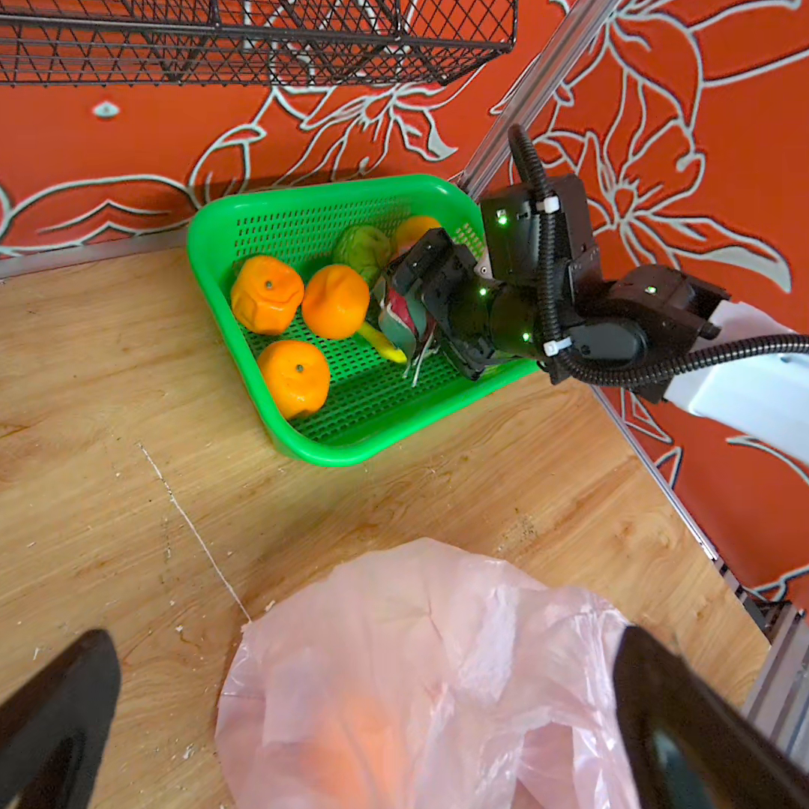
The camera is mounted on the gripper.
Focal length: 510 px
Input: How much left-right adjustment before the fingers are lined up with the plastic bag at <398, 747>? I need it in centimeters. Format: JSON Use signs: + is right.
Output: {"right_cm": 2.2}
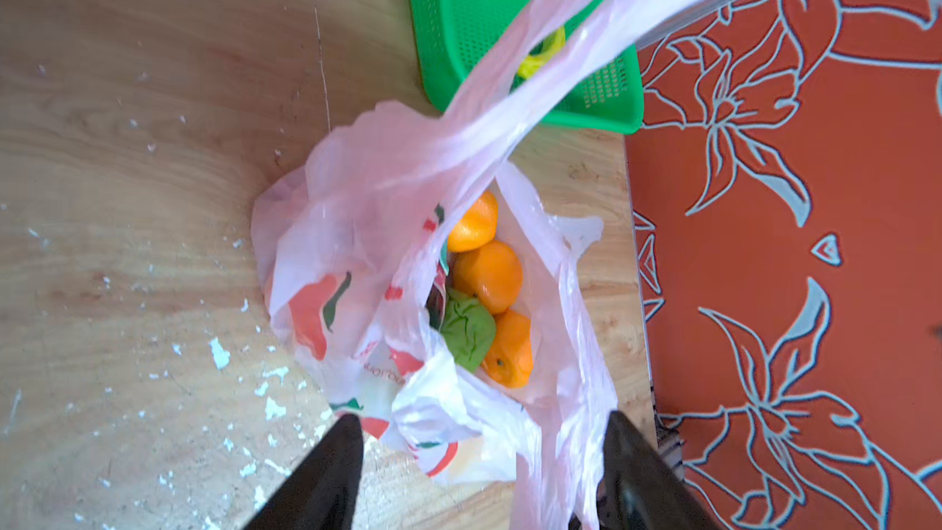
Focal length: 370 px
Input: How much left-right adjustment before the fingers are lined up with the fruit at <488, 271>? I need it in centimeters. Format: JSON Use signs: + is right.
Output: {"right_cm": 1.2}
